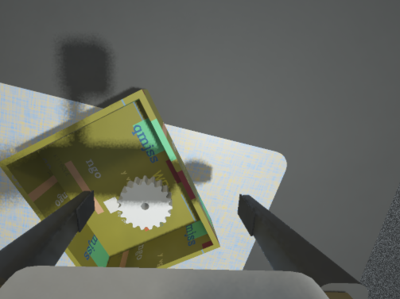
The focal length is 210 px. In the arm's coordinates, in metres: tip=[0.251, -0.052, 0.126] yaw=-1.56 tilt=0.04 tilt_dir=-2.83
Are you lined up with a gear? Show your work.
Gear: pixel (145, 195)
Going straight down, the gripper lands at: (166, 173)
Offset right in the image: about -0.019 m
Offset up in the image: about -0.018 m
Image right, in the arm's axes = (cos(yaw), sin(yaw)) = (cos(-1.56), sin(-1.56)) = (0.011, -1.000)
Image up, in the arm's axes = (-sin(yaw), cos(yaw)) = (1.000, 0.011)
Move = offset right * image right + offset up * image up = -0.019 * (0.011, -1.000) + (-0.018) * (1.000, 0.011) = (-0.018, 0.019) m
New position = tip + move = (0.251, -0.052) + (-0.018, 0.019) = (0.233, -0.033) m
Length of the move = sqrt((-0.018)^2 + 0.019^2) = 0.026 m
Lined up (within 0.02 m)? 0.026 >= 0.02, so no
